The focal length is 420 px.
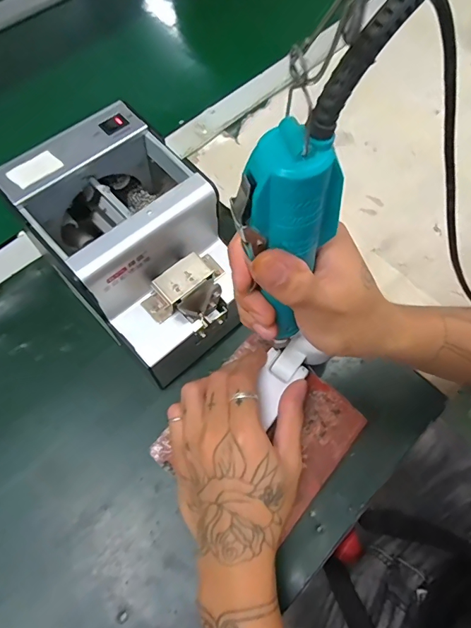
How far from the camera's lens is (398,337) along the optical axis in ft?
0.891

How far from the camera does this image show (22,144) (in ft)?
2.242

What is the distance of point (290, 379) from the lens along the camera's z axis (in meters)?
0.356

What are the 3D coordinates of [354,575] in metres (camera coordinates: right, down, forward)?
(0.147, 0.320, 0.501)

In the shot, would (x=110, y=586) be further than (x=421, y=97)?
No

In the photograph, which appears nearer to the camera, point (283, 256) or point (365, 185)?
point (283, 256)

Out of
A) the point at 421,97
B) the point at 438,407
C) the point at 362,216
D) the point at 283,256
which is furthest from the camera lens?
the point at 421,97

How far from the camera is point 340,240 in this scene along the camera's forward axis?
251 mm

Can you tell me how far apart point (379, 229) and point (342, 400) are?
229mm

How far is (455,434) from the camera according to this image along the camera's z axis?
111.9 centimetres

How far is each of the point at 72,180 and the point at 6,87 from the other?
0.447 meters

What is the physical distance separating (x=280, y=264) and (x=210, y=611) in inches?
9.46

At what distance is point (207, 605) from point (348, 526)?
0.146 meters

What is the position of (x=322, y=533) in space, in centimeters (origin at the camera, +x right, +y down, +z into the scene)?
(7.7, 19.3, 36.2)

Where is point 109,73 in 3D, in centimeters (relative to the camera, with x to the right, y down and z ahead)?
(-21.7, -41.9, 75.1)

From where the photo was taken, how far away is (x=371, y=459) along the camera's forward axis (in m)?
0.385

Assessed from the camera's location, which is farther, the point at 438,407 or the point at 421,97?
the point at 421,97

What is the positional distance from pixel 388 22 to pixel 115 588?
0.411 m

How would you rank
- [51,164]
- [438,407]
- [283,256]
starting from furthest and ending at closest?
[438,407]
[51,164]
[283,256]

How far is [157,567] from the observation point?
0.351 m

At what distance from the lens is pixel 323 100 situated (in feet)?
0.534

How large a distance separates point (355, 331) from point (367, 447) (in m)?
0.182

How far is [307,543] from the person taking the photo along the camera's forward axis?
359 millimetres
